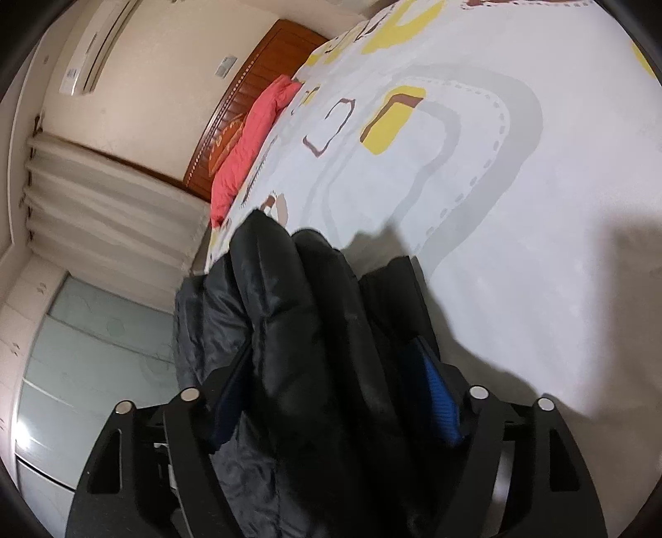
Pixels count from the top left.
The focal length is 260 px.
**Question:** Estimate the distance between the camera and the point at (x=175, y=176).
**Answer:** 152.6 cm.

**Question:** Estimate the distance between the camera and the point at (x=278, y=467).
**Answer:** 7.3 cm.

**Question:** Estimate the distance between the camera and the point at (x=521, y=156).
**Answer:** 9.7 cm.

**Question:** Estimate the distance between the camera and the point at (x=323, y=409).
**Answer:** 8.3 cm.

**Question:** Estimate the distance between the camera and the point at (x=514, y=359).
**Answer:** 8.3 cm.

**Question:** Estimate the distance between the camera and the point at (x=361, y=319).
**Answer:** 10.8 cm.

